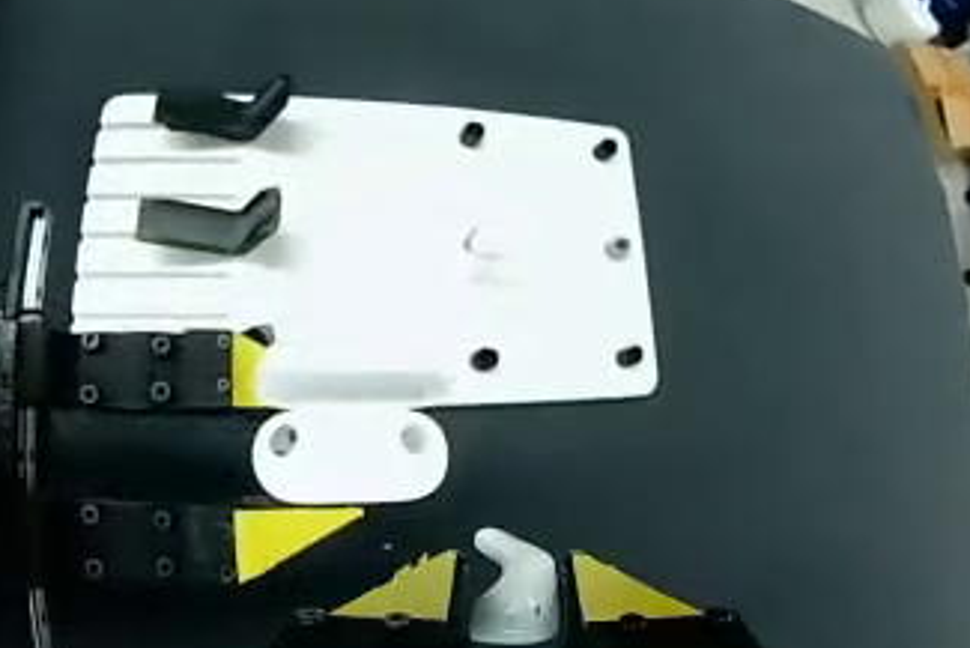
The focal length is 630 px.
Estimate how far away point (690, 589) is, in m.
0.327
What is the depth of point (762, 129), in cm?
42.5
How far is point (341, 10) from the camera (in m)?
0.330
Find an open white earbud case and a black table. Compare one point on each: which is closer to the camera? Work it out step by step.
Open white earbud case: at (368, 446), depth: about 15.4 cm
Black table: at (804, 318), depth: about 39.8 cm
Comparison: 15.4 < 39.8
Closer: open white earbud case
